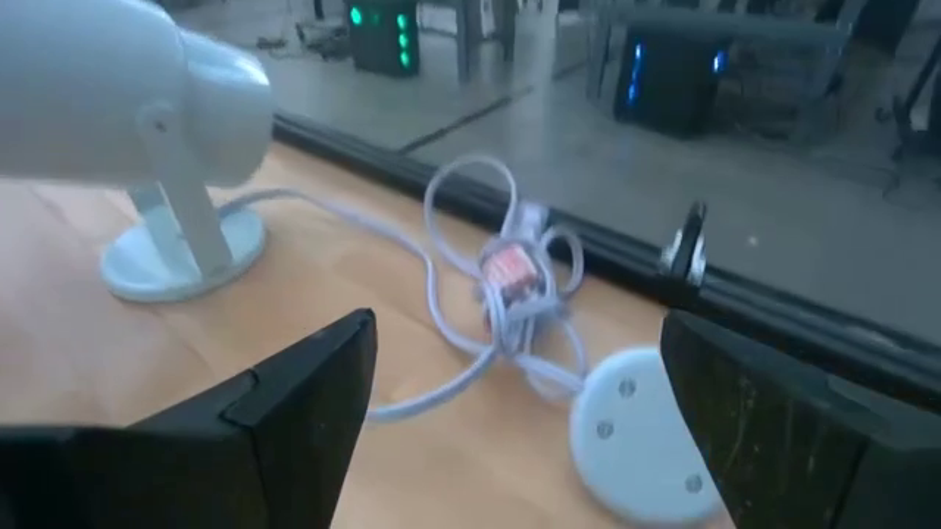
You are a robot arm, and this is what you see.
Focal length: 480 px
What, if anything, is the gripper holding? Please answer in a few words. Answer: Nothing; the gripper is empty.
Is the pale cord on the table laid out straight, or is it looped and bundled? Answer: The pale cord is looped and bundled in its middle section.
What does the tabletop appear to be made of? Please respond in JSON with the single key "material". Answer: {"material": "wood"}
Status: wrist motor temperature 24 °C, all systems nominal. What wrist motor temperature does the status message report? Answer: The status message reports a wrist motor temperature of 24 °C.
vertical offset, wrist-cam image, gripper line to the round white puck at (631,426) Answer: Down by 7.6 cm.
